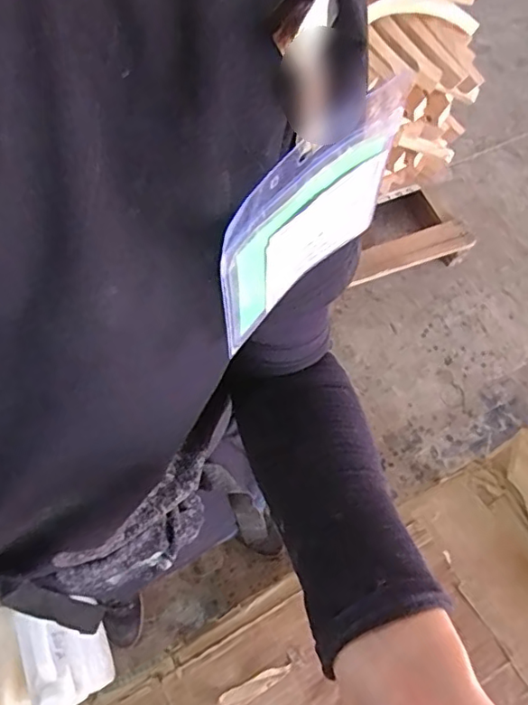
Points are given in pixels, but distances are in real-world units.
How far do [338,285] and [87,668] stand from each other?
102.2 cm

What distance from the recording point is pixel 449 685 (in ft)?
0.721

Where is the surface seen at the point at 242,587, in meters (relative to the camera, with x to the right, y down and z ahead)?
(-0.051, 0.547, 1.291)

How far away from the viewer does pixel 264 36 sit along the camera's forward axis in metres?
0.167

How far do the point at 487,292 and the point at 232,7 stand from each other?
160.4 centimetres

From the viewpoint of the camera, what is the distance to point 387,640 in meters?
0.237

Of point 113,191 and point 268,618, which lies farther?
point 268,618

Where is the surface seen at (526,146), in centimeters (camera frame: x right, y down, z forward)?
(86.6, -67.7, 185.9)

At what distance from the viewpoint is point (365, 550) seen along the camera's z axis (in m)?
0.269

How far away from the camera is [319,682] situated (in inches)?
21.45

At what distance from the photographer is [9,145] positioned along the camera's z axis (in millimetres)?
173

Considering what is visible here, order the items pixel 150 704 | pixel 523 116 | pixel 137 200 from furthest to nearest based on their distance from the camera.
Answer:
pixel 523 116 > pixel 150 704 > pixel 137 200

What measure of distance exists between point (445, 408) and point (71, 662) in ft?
3.407

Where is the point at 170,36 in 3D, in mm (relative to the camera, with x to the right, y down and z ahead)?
(-27, -92, 165)

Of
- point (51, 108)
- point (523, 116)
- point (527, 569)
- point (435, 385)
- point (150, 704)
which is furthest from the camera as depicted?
point (523, 116)

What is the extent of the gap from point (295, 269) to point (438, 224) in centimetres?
148.2

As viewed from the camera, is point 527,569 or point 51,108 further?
point 527,569

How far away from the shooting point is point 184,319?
0.223 meters

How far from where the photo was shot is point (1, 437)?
238 mm

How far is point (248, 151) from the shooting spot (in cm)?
18.5

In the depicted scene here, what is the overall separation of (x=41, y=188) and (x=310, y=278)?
12.8cm

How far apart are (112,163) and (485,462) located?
0.584 meters

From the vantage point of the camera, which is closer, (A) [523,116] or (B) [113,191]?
(B) [113,191]
